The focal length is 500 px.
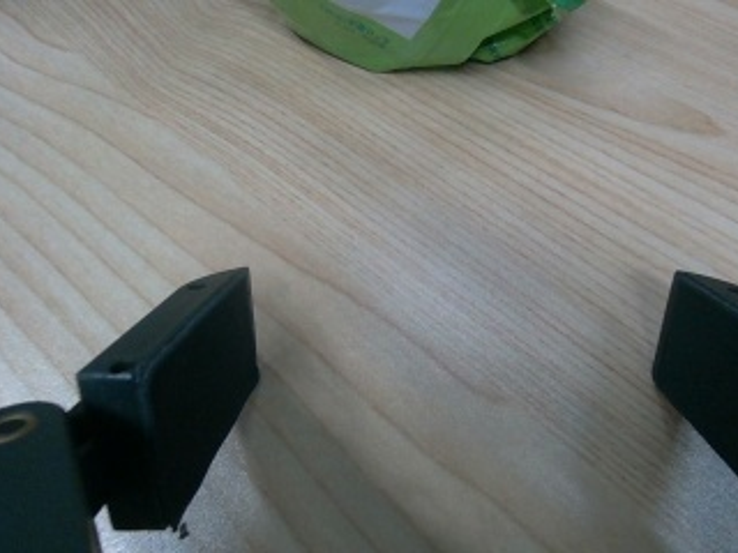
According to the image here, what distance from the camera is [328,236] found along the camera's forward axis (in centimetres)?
11.5

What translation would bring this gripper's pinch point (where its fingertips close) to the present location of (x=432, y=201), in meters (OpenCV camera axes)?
(-0.002, -0.026, 0.007)

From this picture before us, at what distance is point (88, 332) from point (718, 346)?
0.117m

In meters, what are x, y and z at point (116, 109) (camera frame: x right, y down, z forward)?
(-0.068, -0.045, 0.139)

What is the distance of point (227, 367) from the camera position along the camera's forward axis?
3.13 inches

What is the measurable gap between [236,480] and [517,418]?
53mm

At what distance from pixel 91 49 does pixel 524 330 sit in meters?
0.146

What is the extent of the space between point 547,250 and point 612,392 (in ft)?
0.110

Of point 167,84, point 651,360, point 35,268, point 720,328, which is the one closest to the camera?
point 720,328

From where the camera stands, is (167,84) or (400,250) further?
(167,84)

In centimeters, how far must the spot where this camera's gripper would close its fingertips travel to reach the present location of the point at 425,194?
2.9

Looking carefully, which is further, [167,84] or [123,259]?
[167,84]

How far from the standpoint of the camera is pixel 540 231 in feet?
0.369

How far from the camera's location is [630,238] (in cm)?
11.0

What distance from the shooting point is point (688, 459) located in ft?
0.288

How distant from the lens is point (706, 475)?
0.086 meters

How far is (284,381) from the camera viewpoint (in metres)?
0.101

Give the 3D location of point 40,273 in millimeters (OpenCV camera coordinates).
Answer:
(-73, -1, 116)

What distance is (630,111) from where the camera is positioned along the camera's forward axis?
0.419 feet

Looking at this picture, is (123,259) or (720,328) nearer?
(720,328)

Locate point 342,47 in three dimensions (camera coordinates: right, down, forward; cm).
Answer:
(-0.7, -6.2, 13.7)

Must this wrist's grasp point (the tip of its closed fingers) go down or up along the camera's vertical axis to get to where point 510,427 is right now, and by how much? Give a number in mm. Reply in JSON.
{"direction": "down", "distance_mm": 20}

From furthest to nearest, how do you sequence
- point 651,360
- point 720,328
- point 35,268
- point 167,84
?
point 167,84, point 35,268, point 651,360, point 720,328

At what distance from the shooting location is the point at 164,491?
0.211ft

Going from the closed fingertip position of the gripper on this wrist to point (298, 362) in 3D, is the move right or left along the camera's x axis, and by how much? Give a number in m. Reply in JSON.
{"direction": "left", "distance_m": 0.031}

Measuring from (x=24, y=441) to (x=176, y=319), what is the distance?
0.072 ft

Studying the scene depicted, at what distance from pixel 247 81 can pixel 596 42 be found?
0.100 meters
